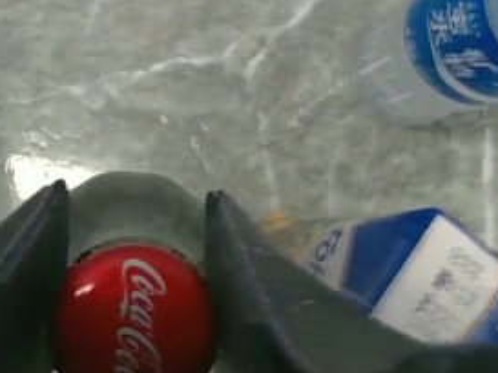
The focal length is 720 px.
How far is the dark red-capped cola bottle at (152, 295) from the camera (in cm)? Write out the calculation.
Actual size ≈ 2.3 cm
Edge pixels: (61, 295), (208, 295)
Apparent size = 208 − 61 = 147 px
Distance = focal length × actual size ÷ apparent size = 720 × 2.3 ÷ 147 = 11.3 cm
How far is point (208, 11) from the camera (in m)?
0.410
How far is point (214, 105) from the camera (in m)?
0.404
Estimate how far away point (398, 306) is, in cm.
16.8
